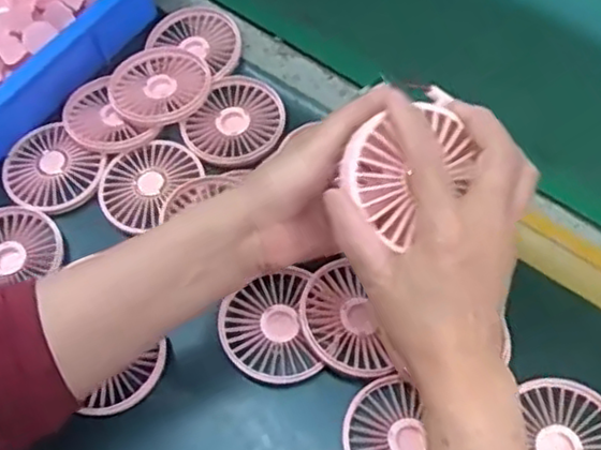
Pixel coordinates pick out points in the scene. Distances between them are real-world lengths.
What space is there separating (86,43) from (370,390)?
38.2 cm

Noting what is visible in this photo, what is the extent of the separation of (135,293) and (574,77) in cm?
44.0

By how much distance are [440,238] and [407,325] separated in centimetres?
5.3

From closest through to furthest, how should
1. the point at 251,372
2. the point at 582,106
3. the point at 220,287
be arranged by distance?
the point at 220,287, the point at 251,372, the point at 582,106

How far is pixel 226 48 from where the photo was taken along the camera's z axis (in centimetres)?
65.2

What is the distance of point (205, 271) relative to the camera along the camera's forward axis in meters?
0.425

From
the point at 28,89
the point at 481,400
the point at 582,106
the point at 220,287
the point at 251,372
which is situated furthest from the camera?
the point at 582,106

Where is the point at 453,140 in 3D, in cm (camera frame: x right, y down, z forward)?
(8.9, -4.9, 41.6)

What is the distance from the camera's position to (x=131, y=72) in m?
0.641

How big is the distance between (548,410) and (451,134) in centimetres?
20.9

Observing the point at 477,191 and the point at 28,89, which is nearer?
the point at 477,191

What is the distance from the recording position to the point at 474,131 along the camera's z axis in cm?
41.2

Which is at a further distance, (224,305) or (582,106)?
(582,106)

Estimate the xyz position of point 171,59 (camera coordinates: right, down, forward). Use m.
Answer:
(-0.119, -0.153, 0.650)

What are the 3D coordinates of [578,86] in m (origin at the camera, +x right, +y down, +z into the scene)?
(0.247, -0.124, 0.640)

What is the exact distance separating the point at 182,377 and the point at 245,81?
0.269 meters

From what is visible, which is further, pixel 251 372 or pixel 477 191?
pixel 251 372

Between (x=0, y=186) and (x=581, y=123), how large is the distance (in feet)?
1.716

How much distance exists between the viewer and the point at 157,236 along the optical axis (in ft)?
1.399

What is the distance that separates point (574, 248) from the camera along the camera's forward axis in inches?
21.24

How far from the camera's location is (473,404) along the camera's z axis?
14.80 inches

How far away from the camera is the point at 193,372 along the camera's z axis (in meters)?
0.539

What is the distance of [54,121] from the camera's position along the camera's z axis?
0.630m
